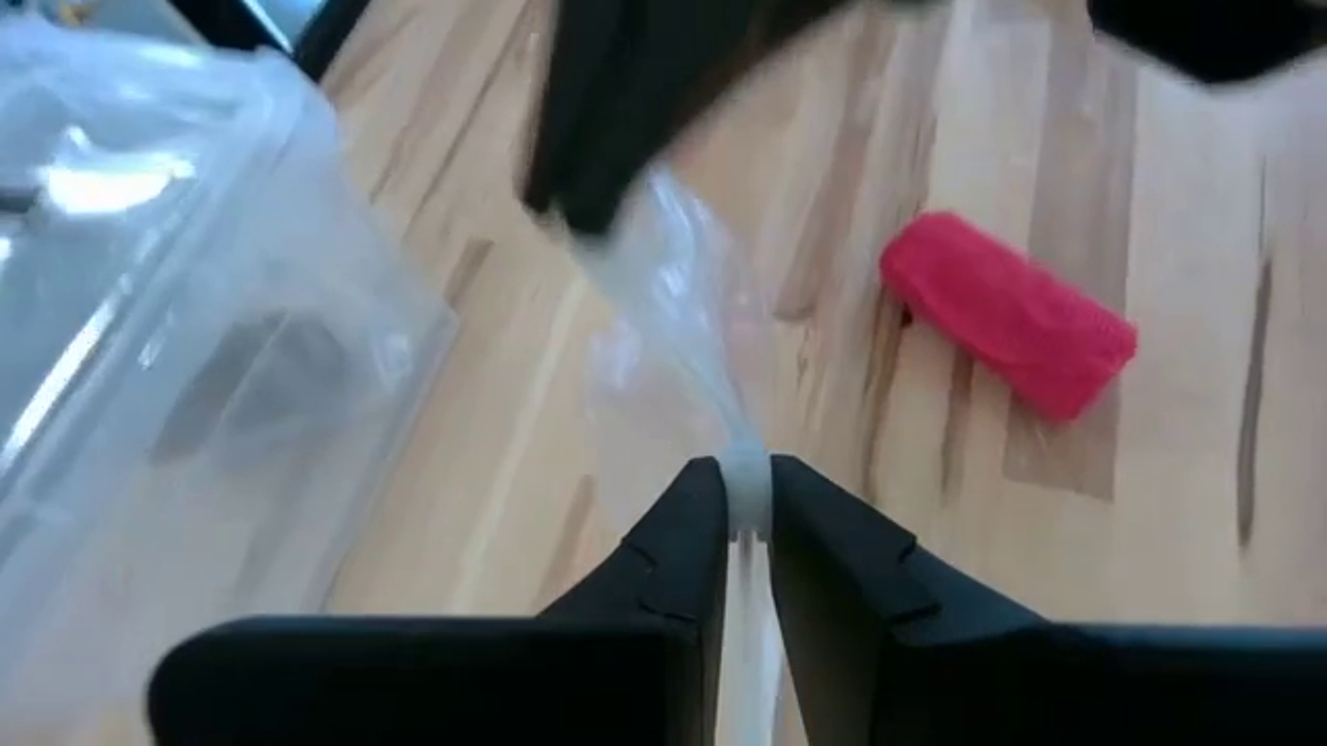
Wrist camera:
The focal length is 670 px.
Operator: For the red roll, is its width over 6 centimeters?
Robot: No
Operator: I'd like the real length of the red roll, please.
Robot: About 10.6 centimeters
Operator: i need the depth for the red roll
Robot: About 27.7 centimeters
